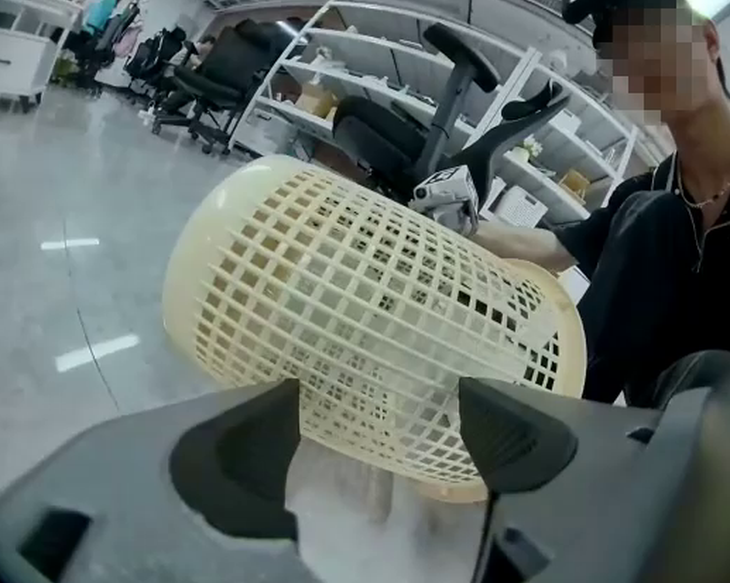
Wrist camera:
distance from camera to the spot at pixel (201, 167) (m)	0.82
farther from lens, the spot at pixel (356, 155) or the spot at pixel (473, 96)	spot at pixel (473, 96)
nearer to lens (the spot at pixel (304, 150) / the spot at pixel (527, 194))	spot at pixel (527, 194)
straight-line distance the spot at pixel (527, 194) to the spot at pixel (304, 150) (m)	1.70
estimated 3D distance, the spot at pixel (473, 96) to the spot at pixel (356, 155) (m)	1.46
